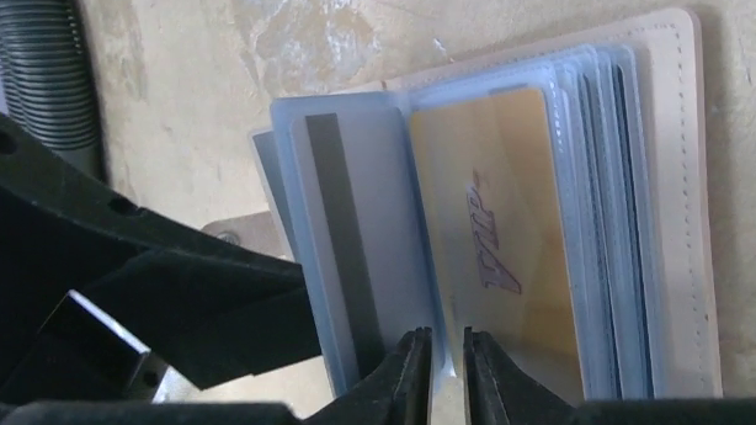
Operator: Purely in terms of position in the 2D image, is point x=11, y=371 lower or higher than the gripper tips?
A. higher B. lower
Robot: B
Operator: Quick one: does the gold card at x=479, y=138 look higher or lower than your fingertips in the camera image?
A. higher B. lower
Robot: A
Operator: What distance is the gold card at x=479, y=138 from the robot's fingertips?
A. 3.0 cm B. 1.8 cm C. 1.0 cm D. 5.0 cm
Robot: D
